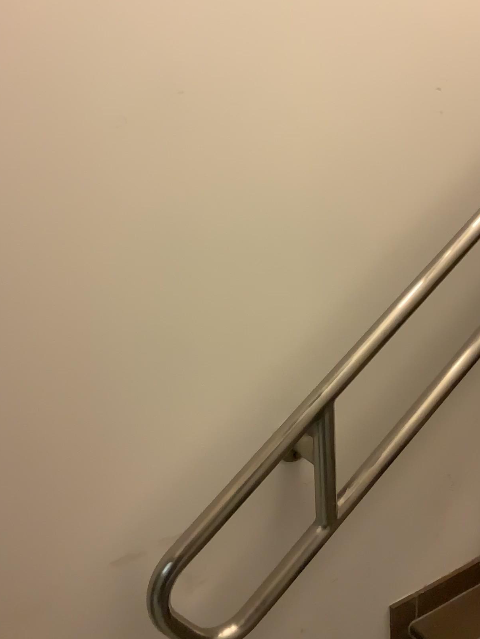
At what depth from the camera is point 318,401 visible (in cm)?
93

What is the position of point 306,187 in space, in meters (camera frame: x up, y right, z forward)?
(0.20, 0.10, 0.93)

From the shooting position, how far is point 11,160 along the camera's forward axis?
727 millimetres

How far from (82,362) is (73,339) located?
0.12 ft

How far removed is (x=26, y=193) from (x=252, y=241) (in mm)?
318

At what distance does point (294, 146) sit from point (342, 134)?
9cm

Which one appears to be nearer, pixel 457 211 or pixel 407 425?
pixel 407 425

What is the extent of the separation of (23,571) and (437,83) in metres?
0.94

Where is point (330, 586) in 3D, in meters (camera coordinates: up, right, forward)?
(-0.48, 0.16, 1.16)

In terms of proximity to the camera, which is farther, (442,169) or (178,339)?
(442,169)

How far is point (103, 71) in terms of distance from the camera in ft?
2.47

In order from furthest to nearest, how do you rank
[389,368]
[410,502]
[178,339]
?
[410,502] > [389,368] > [178,339]

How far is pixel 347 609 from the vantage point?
120 centimetres

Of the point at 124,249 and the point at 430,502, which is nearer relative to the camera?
the point at 124,249

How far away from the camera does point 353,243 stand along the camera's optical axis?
1.00 metres

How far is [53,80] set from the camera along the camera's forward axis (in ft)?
2.38

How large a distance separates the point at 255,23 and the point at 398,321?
1.75 feet

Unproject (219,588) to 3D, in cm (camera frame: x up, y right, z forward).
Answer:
(-43, -3, 104)

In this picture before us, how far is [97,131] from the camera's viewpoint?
30.2 inches

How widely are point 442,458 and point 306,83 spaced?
0.76 m

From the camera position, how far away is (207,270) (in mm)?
887

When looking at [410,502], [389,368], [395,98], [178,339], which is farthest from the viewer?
[410,502]

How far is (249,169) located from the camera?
88 centimetres
